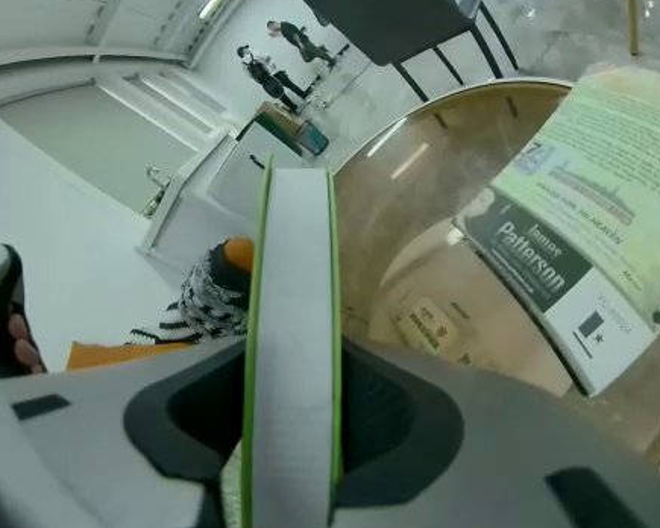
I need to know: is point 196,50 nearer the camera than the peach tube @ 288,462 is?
Not in frame.
How far off is point 116,211 from whoever took this picture?
Roughly 88.9 cm.
Is the distance from the camera to point 304,105 greater than the distance to point 131,191?
Yes.
Estimate the real-world distance between the book @ 295,302 and point 205,169.
Roughly 113.4 cm.
